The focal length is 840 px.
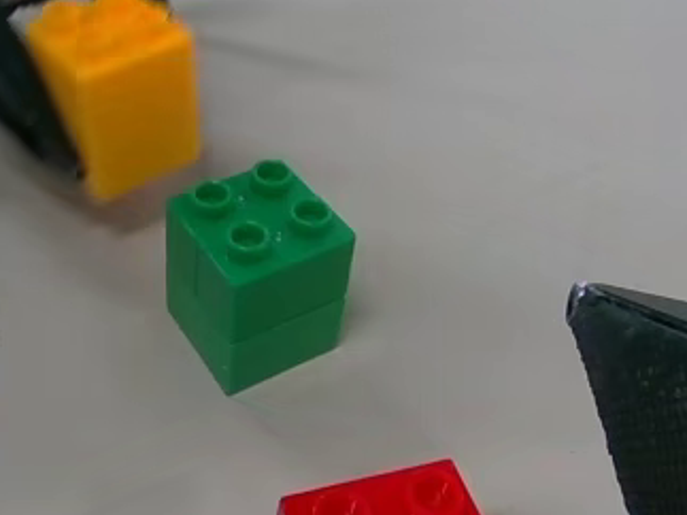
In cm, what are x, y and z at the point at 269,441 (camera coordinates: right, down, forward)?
(-1.6, 3.9, 18.0)

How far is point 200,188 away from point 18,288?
59 millimetres

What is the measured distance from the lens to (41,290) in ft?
0.651

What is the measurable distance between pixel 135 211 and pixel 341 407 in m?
0.078

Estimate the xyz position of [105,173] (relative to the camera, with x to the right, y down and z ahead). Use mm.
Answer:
(-57, -20, 198)

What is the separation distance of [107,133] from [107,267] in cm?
3.6

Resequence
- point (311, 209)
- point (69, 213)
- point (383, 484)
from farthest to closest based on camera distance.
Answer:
point (69, 213), point (311, 209), point (383, 484)

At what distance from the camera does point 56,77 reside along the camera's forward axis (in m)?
0.187

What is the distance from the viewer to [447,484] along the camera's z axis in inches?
5.42

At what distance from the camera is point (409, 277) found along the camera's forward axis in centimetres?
21.8

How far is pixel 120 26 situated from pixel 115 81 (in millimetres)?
15

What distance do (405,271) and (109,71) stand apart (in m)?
0.089

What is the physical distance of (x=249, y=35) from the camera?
28.9 cm

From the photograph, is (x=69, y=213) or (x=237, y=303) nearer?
(x=237, y=303)

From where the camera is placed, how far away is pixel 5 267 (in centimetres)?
20.2

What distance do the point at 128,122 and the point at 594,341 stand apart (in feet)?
0.415

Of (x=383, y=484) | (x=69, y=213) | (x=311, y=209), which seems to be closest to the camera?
(x=383, y=484)

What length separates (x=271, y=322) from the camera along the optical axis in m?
0.177

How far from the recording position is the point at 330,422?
186 millimetres

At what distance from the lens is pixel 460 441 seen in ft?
0.608

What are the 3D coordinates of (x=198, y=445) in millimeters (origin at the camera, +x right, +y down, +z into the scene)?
(-31, 40, 177)

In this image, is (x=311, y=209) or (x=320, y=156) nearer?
(x=311, y=209)
